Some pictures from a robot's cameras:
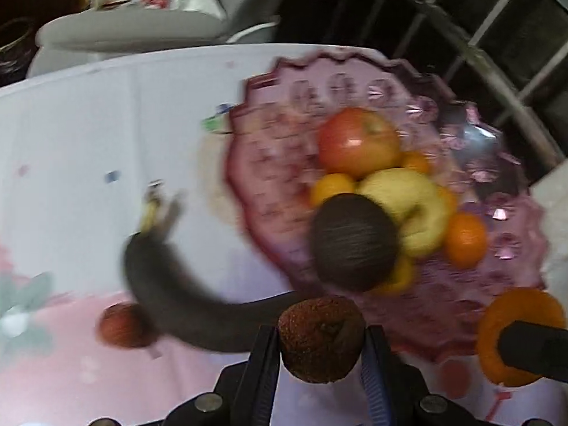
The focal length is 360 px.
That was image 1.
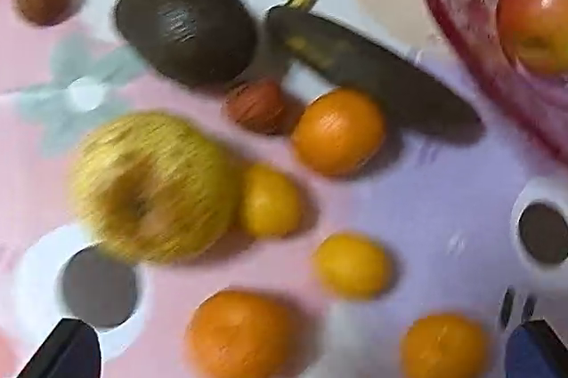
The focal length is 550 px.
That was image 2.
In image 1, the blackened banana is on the left.
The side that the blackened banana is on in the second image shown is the right.
